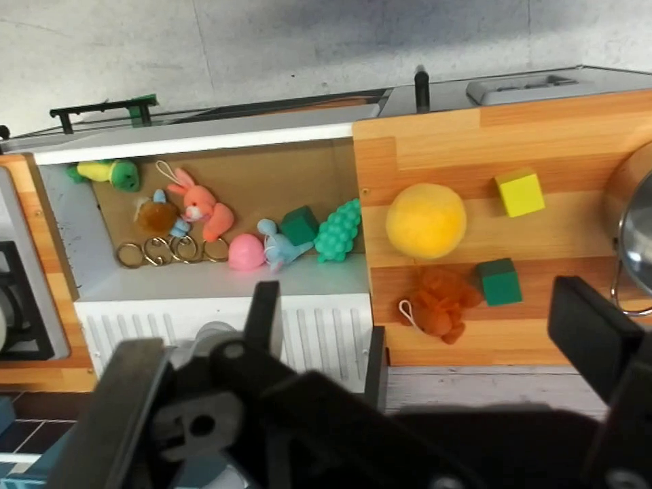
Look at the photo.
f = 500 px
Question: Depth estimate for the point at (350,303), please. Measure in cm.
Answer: approximately 49.6cm

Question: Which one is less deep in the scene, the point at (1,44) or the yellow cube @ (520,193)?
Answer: the yellow cube @ (520,193)

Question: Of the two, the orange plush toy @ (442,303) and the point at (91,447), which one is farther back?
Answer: the orange plush toy @ (442,303)

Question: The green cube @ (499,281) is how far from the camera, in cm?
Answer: approximately 42.3cm

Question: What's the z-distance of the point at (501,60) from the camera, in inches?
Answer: approximately 35.3in

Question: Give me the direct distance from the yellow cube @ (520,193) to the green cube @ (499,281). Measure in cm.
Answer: approximately 8.0cm

